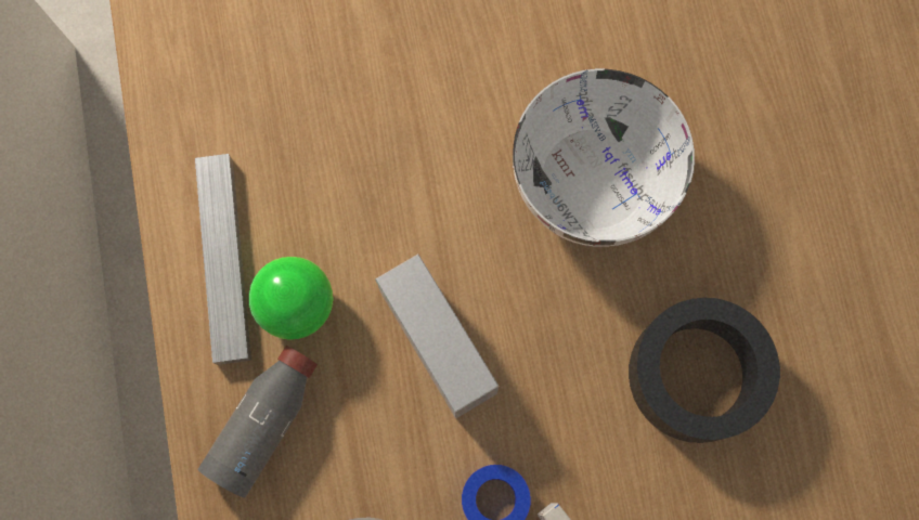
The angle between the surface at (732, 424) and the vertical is 90°.
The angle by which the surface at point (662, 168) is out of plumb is 34°.
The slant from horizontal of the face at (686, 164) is 83°.
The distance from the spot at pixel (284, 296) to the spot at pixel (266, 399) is 0.08 metres.
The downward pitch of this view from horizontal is 77°.
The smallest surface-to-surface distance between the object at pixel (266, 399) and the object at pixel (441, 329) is 0.07 metres.
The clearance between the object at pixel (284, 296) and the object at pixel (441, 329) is 0.04 metres.
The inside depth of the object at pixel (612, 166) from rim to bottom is 0.07 metres.
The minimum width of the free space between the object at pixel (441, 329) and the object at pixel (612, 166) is 0.09 metres.
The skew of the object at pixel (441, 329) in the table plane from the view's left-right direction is 59°.
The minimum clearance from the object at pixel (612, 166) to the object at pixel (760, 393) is 0.06 metres.
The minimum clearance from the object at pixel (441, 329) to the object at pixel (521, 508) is 0.04 metres.
